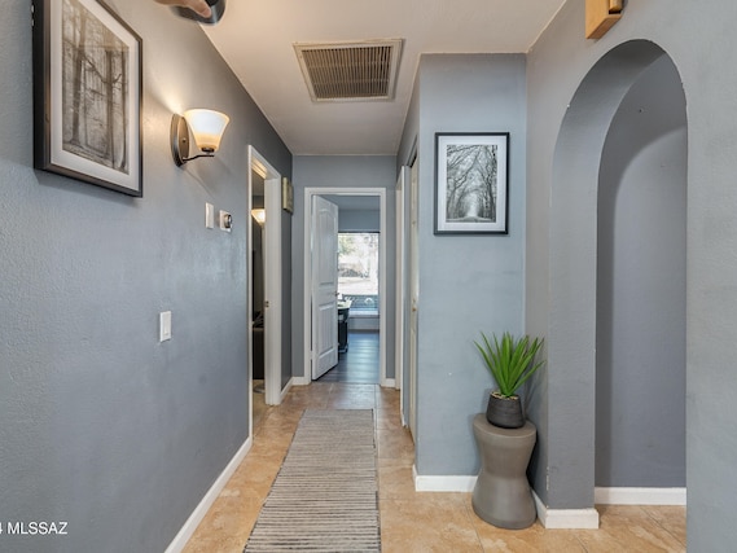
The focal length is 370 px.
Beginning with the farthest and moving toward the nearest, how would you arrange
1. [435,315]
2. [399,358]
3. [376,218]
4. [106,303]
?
[376,218], [399,358], [435,315], [106,303]

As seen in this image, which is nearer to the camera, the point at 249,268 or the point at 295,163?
the point at 249,268

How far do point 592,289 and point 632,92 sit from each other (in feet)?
3.33

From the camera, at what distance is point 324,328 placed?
4.34 m

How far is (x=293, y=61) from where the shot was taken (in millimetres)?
2143

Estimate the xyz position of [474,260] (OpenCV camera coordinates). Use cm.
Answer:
(59, -9, 206)

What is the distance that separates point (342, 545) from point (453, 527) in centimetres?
54

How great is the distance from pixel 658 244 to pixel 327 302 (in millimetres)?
3205

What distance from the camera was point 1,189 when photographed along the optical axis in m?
0.84

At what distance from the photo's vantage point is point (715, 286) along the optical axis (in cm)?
88

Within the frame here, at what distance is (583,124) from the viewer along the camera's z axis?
66.0 inches

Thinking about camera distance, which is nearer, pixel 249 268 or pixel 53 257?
pixel 53 257

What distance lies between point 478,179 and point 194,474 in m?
2.07

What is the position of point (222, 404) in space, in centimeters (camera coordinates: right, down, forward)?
(-83, 72, 211)

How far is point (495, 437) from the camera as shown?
1782 mm

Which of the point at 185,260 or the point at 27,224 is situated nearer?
the point at 27,224

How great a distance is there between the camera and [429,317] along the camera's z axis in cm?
208

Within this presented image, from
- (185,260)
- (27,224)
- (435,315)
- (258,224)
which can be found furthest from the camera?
(258,224)

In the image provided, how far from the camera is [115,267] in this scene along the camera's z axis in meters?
1.23

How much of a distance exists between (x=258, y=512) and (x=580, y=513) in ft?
5.21

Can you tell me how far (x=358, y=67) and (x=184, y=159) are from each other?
1.18 metres

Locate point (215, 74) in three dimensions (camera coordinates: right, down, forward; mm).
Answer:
(-825, -1092, 2022)

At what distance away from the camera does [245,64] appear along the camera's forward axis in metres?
2.18
